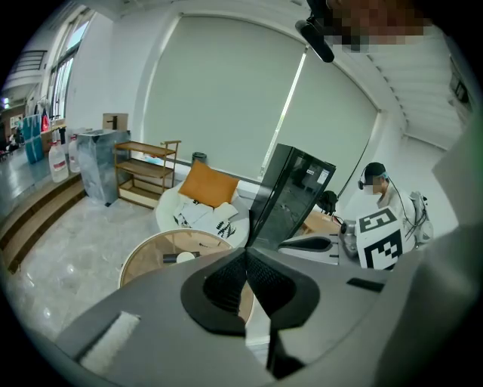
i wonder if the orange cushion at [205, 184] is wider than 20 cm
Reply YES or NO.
YES
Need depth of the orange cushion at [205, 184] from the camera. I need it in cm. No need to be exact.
About 110 cm
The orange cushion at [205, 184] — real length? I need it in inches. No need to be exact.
About 20 in
